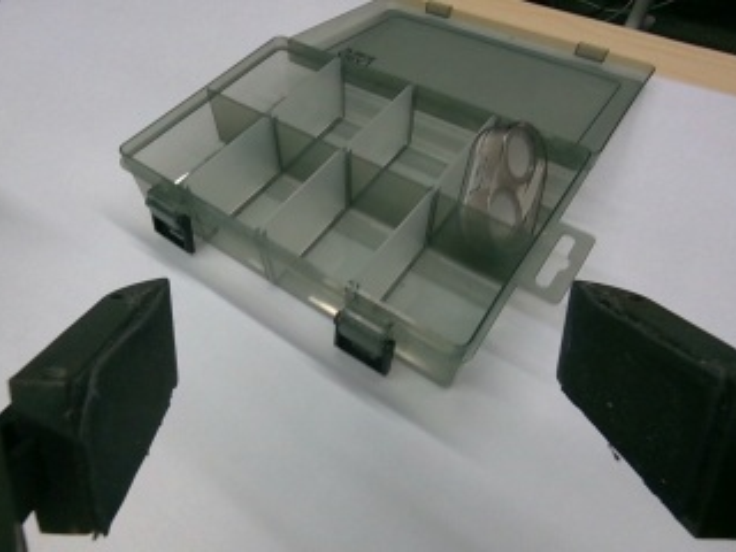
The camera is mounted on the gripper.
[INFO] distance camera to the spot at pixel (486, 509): 7.4 in.
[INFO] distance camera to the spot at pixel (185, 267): 9.8 in.
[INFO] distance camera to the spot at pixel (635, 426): 3.3 in.
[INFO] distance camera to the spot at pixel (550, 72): 13.4 in.
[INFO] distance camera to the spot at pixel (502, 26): 14.8 in.
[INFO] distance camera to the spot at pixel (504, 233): 8.8 in.
